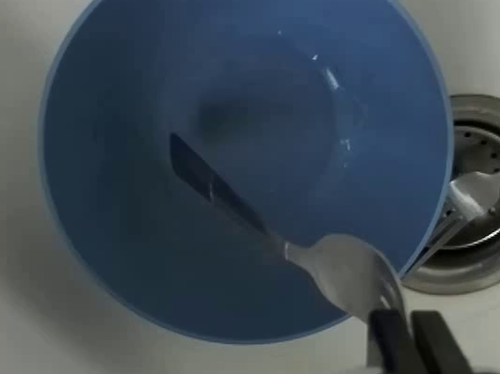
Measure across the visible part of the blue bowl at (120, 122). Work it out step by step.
Real size ≈ 16.6 cm
Opposite edges: (82, 262), (407, 15)
Size in pixels = √((407 − 82)² + (262 − 15)²) = 408 px
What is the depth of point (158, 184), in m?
0.35
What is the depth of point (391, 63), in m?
0.29
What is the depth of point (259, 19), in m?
0.32
